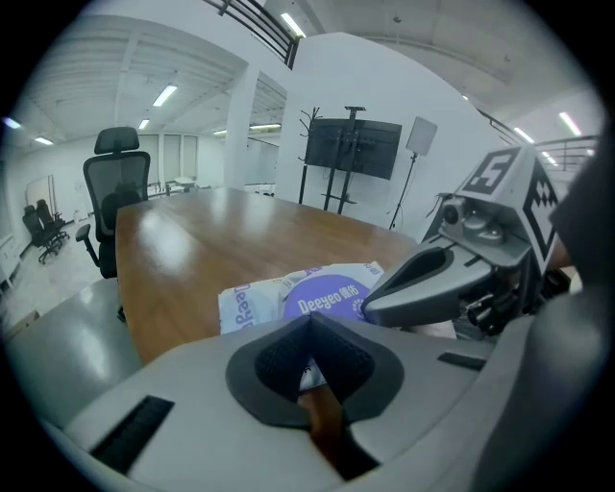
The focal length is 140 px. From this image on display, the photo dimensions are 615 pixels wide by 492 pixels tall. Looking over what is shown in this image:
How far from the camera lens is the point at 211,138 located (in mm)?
4259

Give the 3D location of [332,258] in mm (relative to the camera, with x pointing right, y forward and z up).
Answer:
(44, 259, -25)

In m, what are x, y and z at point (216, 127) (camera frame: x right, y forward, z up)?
(-3.065, 3.534, 3.933)

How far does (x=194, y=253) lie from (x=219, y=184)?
6.785m

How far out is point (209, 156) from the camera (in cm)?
448.7

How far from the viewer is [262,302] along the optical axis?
0.403ft

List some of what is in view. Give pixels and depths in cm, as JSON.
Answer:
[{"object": "lid", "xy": [331, 294], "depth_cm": 14.2}, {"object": "stand", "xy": [353, 143], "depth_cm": 140.9}]

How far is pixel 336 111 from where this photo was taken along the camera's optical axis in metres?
1.625

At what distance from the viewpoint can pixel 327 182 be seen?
206.9 centimetres

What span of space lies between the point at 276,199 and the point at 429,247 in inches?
23.44

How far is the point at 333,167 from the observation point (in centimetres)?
162.3

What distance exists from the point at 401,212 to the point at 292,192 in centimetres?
172.7

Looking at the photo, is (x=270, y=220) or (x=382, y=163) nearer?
(x=270, y=220)

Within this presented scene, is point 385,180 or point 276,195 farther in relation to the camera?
point 276,195

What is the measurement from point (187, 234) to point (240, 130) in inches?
78.51

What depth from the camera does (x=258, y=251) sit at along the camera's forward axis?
0.241 meters

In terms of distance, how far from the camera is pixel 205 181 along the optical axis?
477.1 cm
